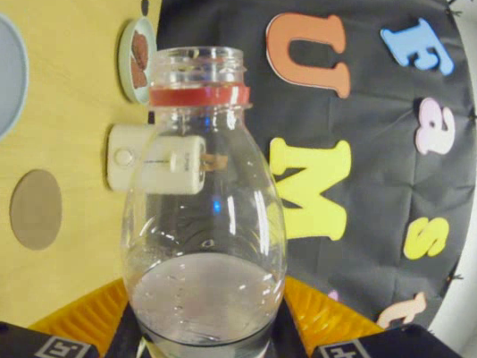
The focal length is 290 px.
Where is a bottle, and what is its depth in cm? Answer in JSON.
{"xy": [205, 234], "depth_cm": 9.0}
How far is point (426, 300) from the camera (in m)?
0.885
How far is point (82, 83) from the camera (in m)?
0.452
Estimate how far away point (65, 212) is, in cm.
39.4
